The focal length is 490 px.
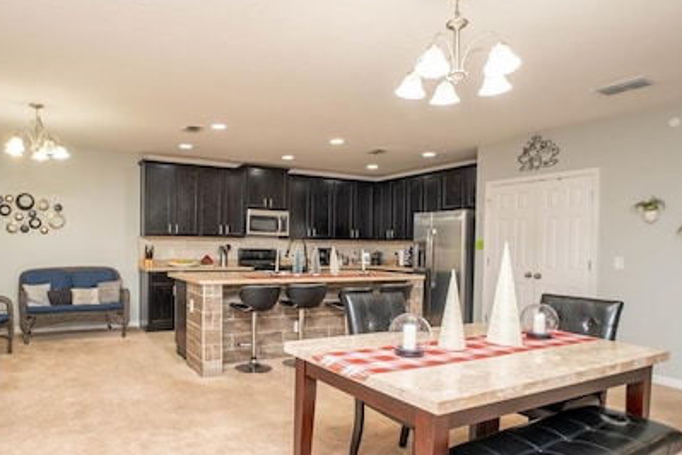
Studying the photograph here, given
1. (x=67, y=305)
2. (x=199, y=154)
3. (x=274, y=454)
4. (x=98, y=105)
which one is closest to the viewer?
(x=274, y=454)

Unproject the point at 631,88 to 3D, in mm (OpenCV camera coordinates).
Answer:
(2192, -1042, 4175)

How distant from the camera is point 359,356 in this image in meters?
2.06

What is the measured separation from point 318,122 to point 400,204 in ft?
11.5

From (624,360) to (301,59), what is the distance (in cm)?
254

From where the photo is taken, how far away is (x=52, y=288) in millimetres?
5677

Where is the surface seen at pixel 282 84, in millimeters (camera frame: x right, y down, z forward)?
(-477, -1096, 3885)

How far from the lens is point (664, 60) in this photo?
3634 mm

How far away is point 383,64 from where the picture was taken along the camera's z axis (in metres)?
3.54

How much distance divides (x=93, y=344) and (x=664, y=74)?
5877 millimetres

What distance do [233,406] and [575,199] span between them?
4.01 meters

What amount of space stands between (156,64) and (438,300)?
4979 mm

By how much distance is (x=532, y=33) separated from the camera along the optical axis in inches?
123

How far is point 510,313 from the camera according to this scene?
2.52 metres

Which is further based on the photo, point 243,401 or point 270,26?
point 243,401

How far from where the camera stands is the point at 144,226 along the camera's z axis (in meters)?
6.55

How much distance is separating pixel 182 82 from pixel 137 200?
3453 mm

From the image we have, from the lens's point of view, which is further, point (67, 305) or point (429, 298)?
point (429, 298)

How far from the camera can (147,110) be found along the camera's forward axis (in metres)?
4.48

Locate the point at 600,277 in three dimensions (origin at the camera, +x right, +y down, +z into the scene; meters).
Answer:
(2.52, 0.53, 5.14)

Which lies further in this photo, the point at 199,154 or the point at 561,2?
the point at 199,154

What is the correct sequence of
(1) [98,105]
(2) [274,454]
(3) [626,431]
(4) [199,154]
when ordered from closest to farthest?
1. (3) [626,431]
2. (2) [274,454]
3. (1) [98,105]
4. (4) [199,154]

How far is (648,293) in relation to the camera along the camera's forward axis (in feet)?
15.8
